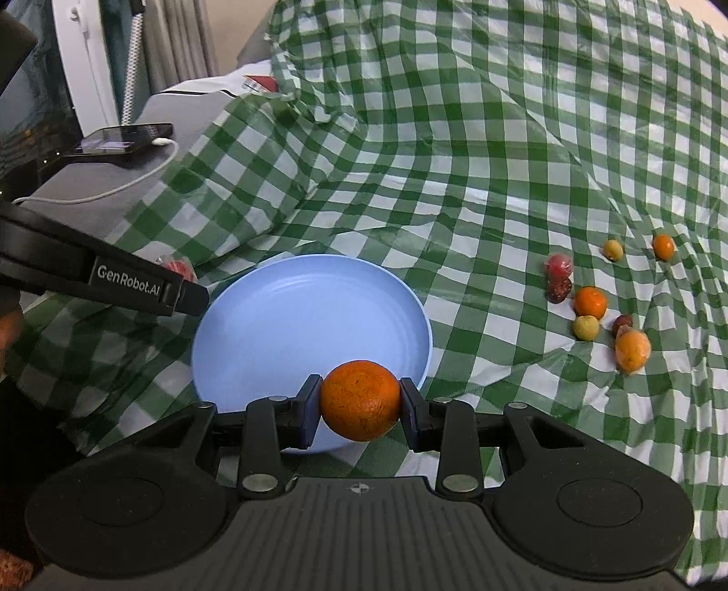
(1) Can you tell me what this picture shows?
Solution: A black robot gripper holds a round orange fruit in front of a light blue plate on a green-and-white checked cloth.
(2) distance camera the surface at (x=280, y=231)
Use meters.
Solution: 0.419
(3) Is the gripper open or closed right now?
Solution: Closed on a round orange fruit
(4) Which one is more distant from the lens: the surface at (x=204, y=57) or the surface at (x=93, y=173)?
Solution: surface at (x=204, y=57)
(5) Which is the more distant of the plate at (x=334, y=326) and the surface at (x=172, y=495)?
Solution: plate at (x=334, y=326)
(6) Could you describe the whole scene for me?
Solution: A surface is covered with a green-and-white checked cloth that also rises up behind it, with a light blue plate near the middle and a scatter of small red, orange and yellowish round items on the right. In the foreground, a black gripper holds a round orange fruit between its fingers. On the left, a black arm labelled "Trossen Robotics" reaches in, and a dark device with a white cable sits behind it.
